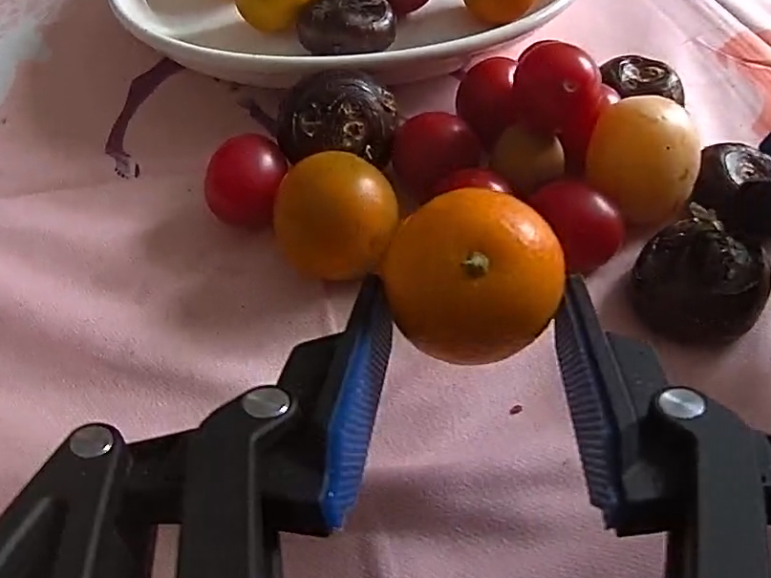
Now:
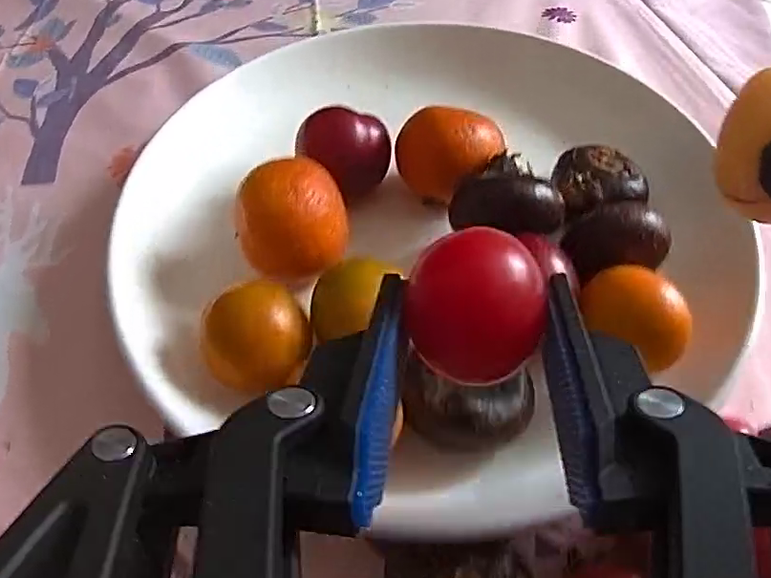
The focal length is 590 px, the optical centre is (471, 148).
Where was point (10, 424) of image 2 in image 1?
[10, 107]
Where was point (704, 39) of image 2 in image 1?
out of view
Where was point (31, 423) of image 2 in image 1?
[26, 102]
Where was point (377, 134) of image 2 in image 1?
out of view
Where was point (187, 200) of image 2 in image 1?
out of view
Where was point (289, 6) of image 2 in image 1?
out of view
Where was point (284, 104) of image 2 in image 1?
out of view
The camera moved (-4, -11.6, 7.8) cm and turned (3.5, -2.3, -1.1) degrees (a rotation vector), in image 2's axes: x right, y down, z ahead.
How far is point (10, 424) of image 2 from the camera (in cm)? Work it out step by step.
Same point in image 1: (10, 107)
Lens distortion: too large to triangulate
Depth by eye ≈ 15.5 cm
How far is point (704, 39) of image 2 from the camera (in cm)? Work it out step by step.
Same point in image 1: out of view, so can't triangulate
Depth by eye ≈ 40.9 cm
